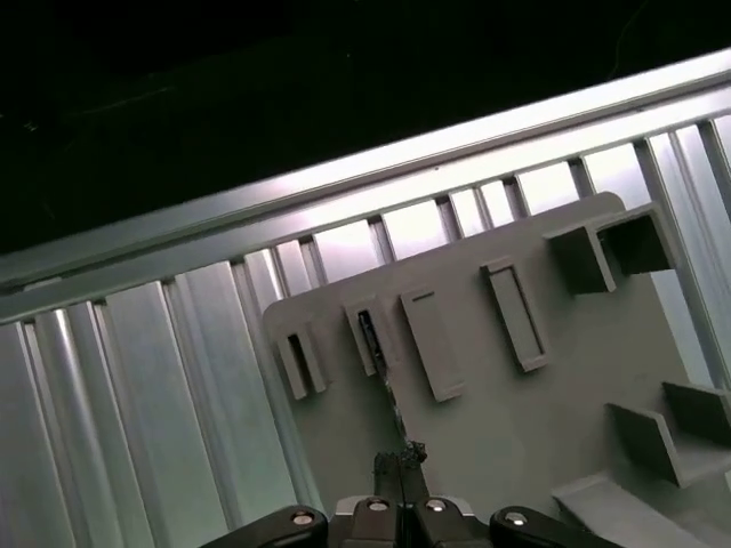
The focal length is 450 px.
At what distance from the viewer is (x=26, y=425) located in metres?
0.242

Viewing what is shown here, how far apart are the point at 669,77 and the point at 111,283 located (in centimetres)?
33.7

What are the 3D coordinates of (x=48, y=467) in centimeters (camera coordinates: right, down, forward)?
(-17.0, 10.1, 24.1)

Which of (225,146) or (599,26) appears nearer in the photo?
(225,146)

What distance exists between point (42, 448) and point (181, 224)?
141mm

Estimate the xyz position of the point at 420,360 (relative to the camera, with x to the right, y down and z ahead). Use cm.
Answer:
(3.0, 4.2, 24.0)

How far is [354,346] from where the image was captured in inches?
9.50

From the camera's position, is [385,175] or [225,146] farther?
[225,146]

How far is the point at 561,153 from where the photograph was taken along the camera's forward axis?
0.256m

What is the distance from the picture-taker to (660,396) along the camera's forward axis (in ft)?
0.792

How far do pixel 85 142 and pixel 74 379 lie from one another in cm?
90.7

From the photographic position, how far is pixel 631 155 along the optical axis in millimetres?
257

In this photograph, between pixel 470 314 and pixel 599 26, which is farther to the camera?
pixel 599 26

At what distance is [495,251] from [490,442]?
102 millimetres

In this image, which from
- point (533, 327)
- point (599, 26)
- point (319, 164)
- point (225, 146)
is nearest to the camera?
point (533, 327)

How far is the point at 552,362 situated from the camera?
24.2 cm

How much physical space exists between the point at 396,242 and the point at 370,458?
116mm

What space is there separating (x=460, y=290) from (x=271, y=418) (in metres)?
0.123

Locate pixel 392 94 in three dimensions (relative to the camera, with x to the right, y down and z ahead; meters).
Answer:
(0.061, -0.400, 0.970)

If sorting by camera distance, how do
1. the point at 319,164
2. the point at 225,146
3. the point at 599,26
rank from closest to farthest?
1. the point at 319,164
2. the point at 225,146
3. the point at 599,26

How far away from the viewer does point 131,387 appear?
244 mm

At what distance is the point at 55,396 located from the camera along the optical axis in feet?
0.797

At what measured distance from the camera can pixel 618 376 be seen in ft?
0.793
